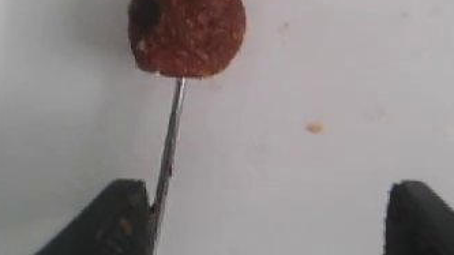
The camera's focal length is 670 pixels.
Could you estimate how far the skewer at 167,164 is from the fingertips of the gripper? 5.5 centimeters
